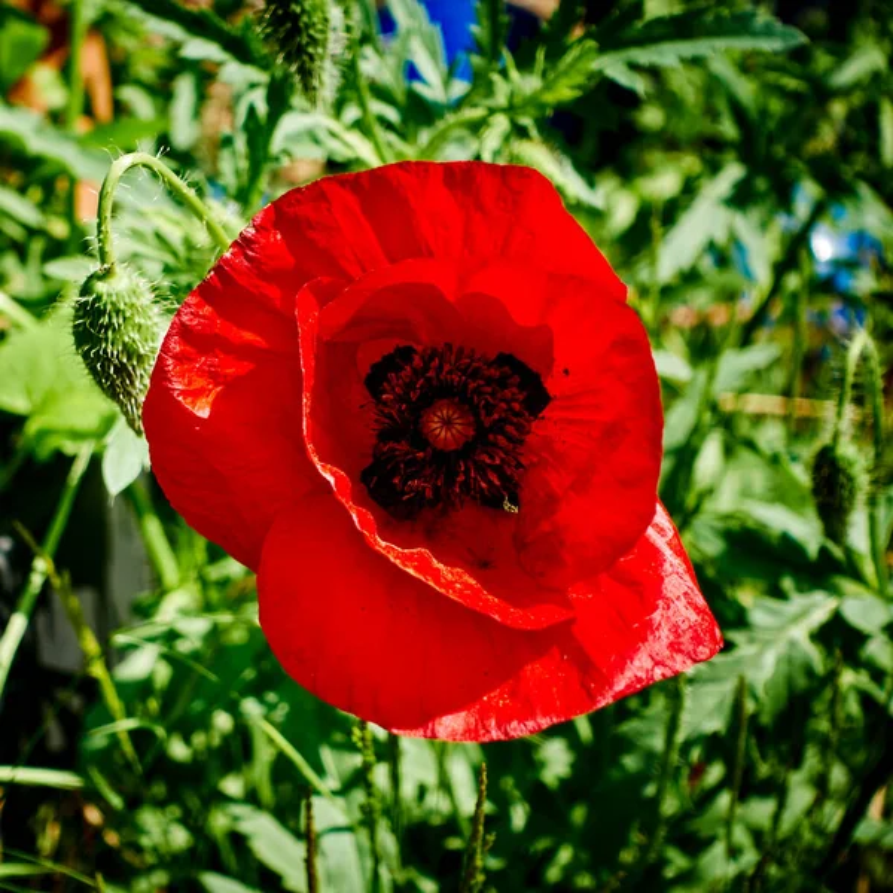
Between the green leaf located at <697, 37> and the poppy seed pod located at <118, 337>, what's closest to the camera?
The poppy seed pod is nearer the lens.

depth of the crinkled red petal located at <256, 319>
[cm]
16.3 cm or so.

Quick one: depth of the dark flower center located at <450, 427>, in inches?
7.4 in from the camera.

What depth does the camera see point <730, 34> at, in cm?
It's 21.1 cm away.

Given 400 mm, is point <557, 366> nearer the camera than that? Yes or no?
yes

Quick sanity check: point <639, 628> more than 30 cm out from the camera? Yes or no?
no

